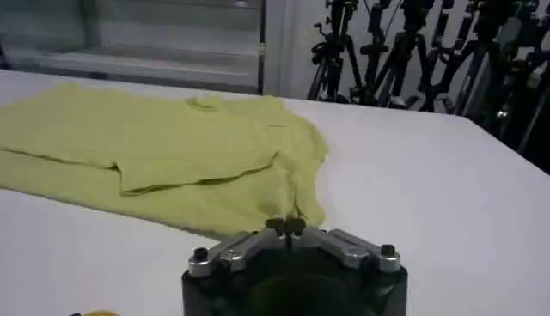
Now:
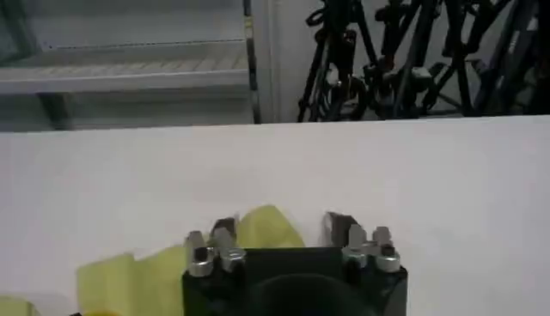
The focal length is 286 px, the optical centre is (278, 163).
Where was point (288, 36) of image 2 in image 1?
[296, 60]
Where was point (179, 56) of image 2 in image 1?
[206, 61]
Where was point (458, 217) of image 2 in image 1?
[340, 136]
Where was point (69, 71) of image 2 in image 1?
[121, 60]
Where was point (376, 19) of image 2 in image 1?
[361, 52]
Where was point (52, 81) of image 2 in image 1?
[108, 64]
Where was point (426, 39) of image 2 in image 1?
[401, 74]
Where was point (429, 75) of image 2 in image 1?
[404, 104]
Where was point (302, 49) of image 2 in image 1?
[307, 72]
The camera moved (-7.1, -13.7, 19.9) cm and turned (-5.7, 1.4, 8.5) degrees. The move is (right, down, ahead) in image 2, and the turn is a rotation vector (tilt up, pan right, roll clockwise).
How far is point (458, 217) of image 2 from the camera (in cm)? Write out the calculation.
In image 1: (340, 136)
Lens distortion: small
With the camera's turn undone = (340, 136) rotated by (5.7, -1.4, -8.5) degrees = (327, 99)
Parallax in x = 327 - 458 = -131 px
Pixels from centre = 327 - 278 = 49 px
Depth = (focal length * move right - pixels from centre * move ahead) / parallax = (286 * (-7.1) - 49 * 19.9) / (-131) = (-2030.6 - 975.1) / (-131) = -3005.7 / (-131) = 22.9 cm
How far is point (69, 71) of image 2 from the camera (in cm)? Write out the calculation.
In image 1: (121, 60)
Lens distortion: small
With the camera's turn undone = (121, 60) rotated by (5.7, -1.4, -8.5) degrees = (89, 52)
Parallax in x = 89 - 69 = 20 px
Pixels from centre = 89 - 278 = -189 px
Depth = (focal length * move right - pixels from centre * move ahead) / parallax = (286 * (-7.1) - (-189) * 19.9) / 20 = (-2030.6 - (-3761.1)) / 20 = 1730.5 / 20 = 86.5 cm
